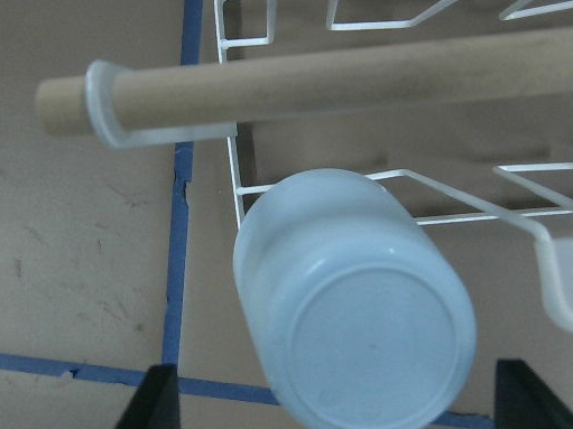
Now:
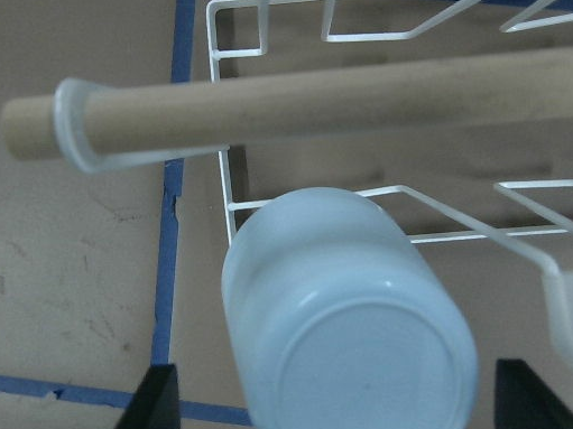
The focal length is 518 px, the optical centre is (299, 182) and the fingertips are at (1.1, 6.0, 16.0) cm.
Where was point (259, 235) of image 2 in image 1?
[269, 212]
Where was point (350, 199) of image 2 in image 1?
[355, 179]
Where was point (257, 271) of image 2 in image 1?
[268, 244]
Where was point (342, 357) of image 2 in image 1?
[349, 319]
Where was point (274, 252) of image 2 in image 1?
[283, 226]
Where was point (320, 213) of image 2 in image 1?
[326, 190]
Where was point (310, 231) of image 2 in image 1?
[317, 206]
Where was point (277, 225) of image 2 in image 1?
[286, 202]
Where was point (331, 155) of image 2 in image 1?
[336, 141]
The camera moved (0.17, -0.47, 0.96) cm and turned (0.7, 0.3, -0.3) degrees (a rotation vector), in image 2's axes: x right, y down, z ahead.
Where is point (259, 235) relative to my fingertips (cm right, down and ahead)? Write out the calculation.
Same point in image 1: (269, 212)
Lens distortion: small
Corrected for the turn = (269, 212) rotated by (-0.7, -0.3, 0.3) degrees = (266, 218)
Disparity in y = 218 - 235 = -17 px
Pixels from centre = 218 - 182 = 36 px
Depth = (focal length * move down - pixels from centre * move ahead) / disparity = (518 * (-0.47) - 36 * 0.96) / (-17) = (-243.46 - 34.56) / (-17) = -278.02 / (-17) = 16.4 cm
Right of the camera = (x - centre x) * depth / focal length = (259 - 299) * 16.4 / 518 = -1.3 cm
Down from the camera = (y - centre y) * depth / focal length = (235 - 182) * 16.4 / 518 = 1.7 cm
From the fingertips = (right, down, depth) - fingertips = (-1.3, 1.7, 16.4) - (1.1, 6.0, 16.0) = (-2.4, -4.3, 0.4) cm
Between the fingers? no
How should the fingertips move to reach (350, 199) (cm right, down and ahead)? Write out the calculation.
Same point in image 1: (355, 179)
Lens distortion: small
Corrected for the turn = (355, 179) rotated by (-0.7, -0.3, 0.3) degrees = (352, 186)
Disparity in y = 186 - 199 = -13 px
Pixels from centre = 186 - 182 = 4 px
Depth = (focal length * move down - pixels from centre * move ahead) / disparity = (518 * (-0.47) - 4 * 0.96) / (-13) = (-243.46 - 3.84) / (-13) = -247.3 / (-13) = 19.0 cm
Right of the camera = (x - centre x) * depth / focal length = (350 - 299) * 19.0 / 518 = 1.9 cm
Down from the camera = (y - centre y) * depth / focal length = (199 - 182) * 19.0 / 518 = 0.6 cm
From the fingertips = (right, down, depth) - fingertips = (1.9, 0.6, 19.0) - (1.1, 6.0, 16.0) = (0.8, -5.4, 3.0) cm
Between the fingers? no
